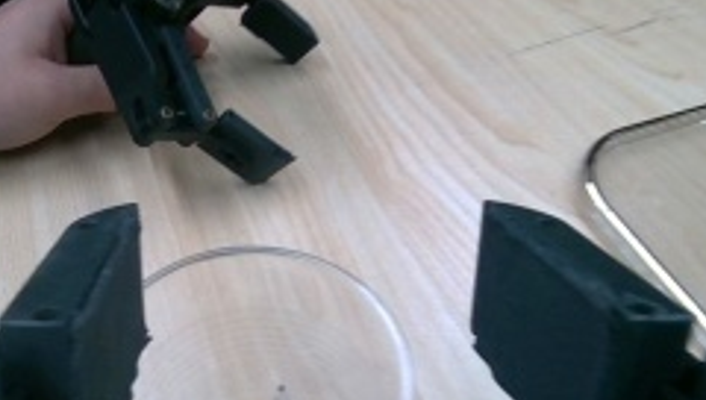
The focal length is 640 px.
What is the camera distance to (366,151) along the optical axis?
31.5 cm

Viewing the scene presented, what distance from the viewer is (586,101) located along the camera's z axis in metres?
0.344

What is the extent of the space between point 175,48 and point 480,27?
19.8 centimetres

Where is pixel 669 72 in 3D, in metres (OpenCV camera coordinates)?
(0.162, -0.067, 0.361)

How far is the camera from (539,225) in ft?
0.317

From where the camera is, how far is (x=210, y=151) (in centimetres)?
27.7

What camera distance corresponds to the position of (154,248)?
270 millimetres

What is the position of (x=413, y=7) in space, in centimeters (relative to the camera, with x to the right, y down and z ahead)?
(3.5, -11.8, 40.3)

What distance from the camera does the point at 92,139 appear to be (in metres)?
0.315

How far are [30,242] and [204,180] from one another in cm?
8.4

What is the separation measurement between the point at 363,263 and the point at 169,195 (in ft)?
0.316

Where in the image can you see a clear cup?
(266, 392)

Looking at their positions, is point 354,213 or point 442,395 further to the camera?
point 354,213

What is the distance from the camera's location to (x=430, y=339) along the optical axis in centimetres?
24.7

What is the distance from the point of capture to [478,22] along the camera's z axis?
0.391 m

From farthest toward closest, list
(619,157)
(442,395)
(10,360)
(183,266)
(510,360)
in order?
(619,157)
(442,395)
(183,266)
(510,360)
(10,360)

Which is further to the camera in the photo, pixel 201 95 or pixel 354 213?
pixel 354 213

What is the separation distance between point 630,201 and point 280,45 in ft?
0.623
